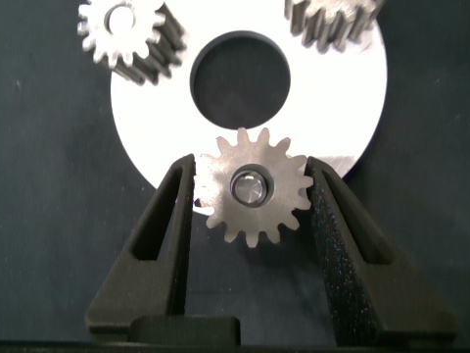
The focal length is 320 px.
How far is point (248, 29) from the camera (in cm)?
15.9
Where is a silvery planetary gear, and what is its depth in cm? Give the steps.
Location: (331, 21)
Edge pixels: (291, 25), (370, 25)
Size in pixels = 370 − 291 = 79 px
Physical size ≈ 3.5 cm
Distance = focal length × physical size ÷ size in pixels = 320 × 3.5 ÷ 79 = 14.2 cm
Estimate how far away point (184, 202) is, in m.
0.096
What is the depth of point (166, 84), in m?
0.165
